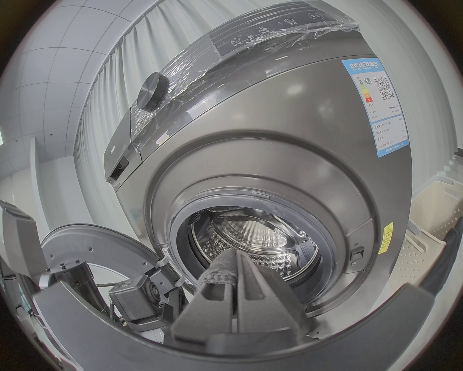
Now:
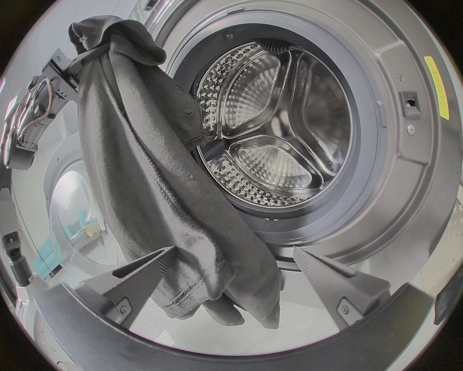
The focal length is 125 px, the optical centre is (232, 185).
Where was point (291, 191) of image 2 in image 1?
[272, 254]
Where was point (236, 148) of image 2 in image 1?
[220, 221]
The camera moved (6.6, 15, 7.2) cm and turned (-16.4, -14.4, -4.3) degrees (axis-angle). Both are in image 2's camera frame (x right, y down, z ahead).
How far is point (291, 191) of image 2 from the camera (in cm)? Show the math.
In image 1: (272, 254)
Lens distortion: too large to triangulate
Depth by eye ≈ 43.3 cm
